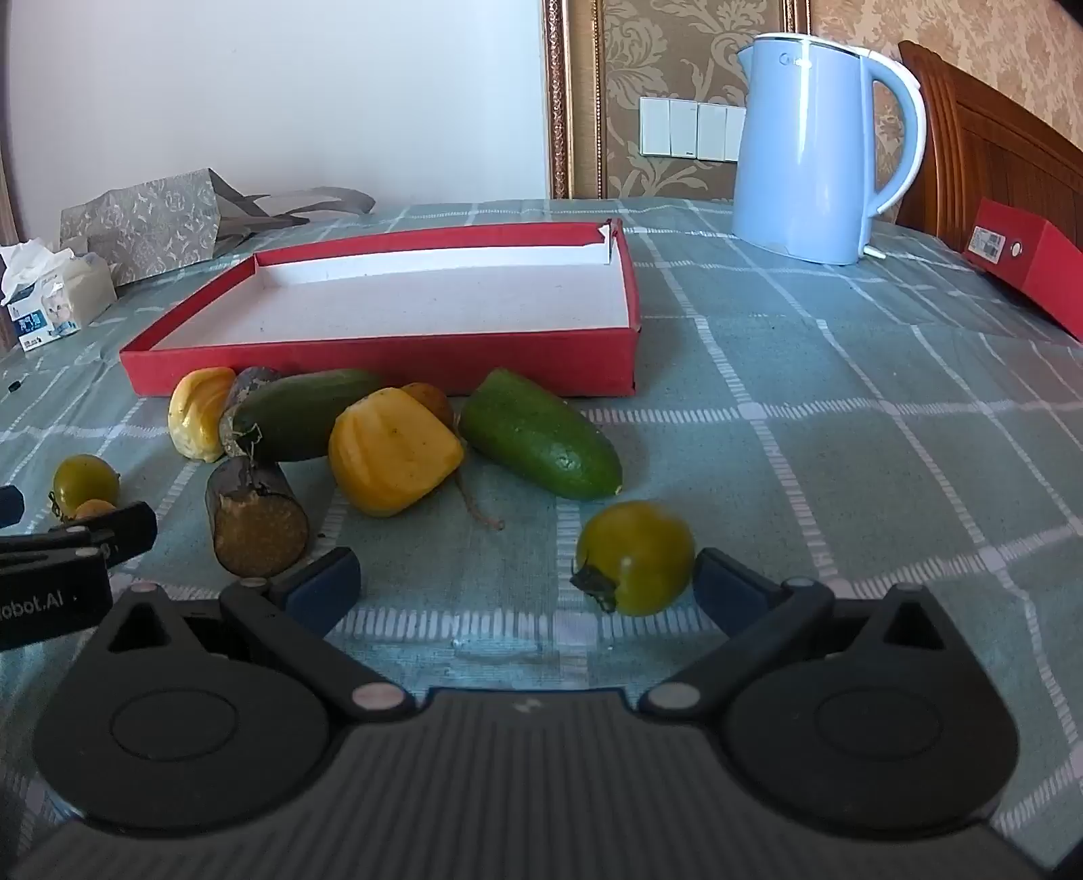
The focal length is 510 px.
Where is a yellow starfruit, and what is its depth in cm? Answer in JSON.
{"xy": [392, 449], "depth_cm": 17.1}
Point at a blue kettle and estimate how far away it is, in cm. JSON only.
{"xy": [812, 145], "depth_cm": 36.8}
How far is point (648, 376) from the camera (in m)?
0.25
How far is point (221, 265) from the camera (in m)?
0.49
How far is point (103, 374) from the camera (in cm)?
30.2
